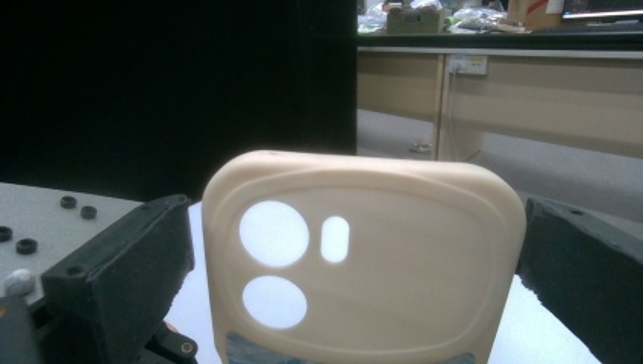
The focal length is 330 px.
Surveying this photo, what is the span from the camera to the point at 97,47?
0.77 meters

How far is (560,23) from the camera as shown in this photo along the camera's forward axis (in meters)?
1.51

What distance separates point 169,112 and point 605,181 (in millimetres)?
2062

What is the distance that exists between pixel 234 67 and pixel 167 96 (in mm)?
312

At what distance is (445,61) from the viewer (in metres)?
1.56

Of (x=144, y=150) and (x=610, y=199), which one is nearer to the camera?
(x=144, y=150)

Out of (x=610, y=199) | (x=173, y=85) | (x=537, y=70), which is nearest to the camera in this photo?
(x=173, y=85)

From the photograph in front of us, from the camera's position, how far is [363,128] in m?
2.75

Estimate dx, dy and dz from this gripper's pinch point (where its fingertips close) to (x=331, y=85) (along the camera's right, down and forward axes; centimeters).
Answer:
(3.5, -43.5, 134.9)

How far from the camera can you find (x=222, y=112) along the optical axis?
1.16m

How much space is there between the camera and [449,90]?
1.62 meters

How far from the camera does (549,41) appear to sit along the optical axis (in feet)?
2.82

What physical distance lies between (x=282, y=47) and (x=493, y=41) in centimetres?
80.1

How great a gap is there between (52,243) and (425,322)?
10.4 cm

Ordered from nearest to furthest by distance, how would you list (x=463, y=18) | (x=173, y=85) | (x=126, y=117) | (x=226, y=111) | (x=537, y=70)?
(x=126, y=117) < (x=173, y=85) < (x=226, y=111) < (x=537, y=70) < (x=463, y=18)

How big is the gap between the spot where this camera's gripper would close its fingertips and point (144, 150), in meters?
0.95

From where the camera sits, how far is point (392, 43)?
119.4 centimetres

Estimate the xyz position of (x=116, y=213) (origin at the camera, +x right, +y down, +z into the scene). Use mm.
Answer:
(-71, 11, 113)

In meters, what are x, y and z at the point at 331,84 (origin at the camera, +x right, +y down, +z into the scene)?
(0.044, -0.434, 1.456)

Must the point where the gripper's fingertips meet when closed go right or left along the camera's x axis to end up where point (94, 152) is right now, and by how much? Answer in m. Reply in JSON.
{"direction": "left", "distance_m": 0.556}

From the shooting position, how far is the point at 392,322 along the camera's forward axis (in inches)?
3.23

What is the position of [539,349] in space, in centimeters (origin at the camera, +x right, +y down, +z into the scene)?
(17.1, 13.2, 25.7)

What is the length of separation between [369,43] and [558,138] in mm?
902

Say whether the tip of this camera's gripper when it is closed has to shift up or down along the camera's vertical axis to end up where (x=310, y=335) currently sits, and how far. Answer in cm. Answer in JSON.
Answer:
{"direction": "down", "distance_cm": 3.8}

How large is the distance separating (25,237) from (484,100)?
5.611 feet

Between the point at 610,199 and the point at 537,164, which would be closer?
the point at 610,199

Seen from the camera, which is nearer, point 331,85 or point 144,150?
point 144,150
